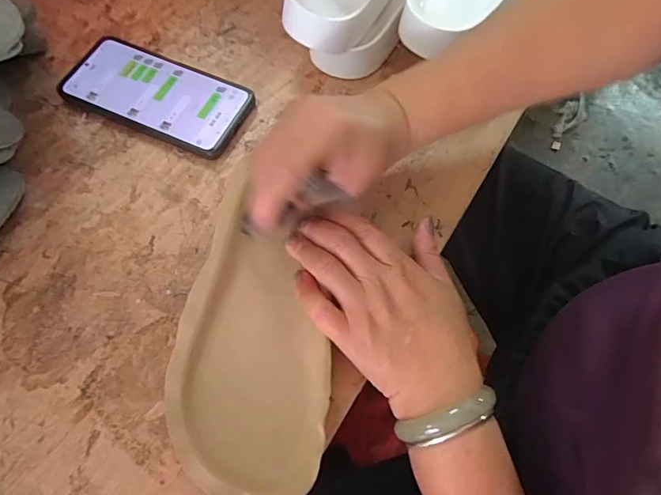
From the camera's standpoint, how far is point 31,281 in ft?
1.138

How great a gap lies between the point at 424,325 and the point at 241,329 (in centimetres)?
12.4

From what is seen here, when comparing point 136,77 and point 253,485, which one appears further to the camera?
point 136,77

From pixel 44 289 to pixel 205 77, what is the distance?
0.225 m

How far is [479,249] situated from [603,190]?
0.836 meters

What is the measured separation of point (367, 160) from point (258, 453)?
0.640ft

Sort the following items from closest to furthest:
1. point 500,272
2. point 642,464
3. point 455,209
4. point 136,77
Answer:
1. point 642,464
2. point 455,209
3. point 136,77
4. point 500,272

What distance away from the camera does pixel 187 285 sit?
34.3cm

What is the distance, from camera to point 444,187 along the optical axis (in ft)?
1.235

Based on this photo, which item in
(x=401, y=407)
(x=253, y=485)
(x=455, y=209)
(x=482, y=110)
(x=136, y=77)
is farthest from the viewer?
(x=136, y=77)

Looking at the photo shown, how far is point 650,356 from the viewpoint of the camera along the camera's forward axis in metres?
0.207

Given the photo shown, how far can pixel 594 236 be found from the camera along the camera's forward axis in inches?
18.56

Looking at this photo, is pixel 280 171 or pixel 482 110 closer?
pixel 280 171

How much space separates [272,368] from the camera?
0.972 ft

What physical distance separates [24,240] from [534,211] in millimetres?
538

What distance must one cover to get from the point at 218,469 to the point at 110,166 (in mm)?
269

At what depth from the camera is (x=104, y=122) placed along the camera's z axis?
0.409 m

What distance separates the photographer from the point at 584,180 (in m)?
1.210

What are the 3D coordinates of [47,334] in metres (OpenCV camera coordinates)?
(-0.203, 0.064, 0.328)

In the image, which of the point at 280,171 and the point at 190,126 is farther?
the point at 190,126

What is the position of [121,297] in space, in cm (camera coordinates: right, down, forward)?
(-15.6, 3.8, 34.0)

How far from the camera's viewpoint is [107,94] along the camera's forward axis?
411 mm

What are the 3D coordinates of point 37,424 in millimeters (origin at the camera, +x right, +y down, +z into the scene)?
(-195, 119, 302)
